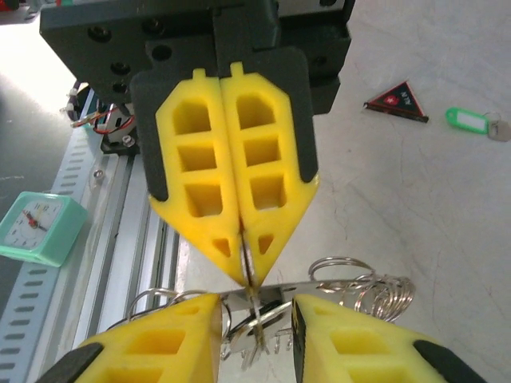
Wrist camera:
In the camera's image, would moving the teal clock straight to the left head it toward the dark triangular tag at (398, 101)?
no
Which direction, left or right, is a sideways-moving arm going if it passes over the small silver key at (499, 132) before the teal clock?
left
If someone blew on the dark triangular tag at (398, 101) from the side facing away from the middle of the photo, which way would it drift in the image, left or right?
left
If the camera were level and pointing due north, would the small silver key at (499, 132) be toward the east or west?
east
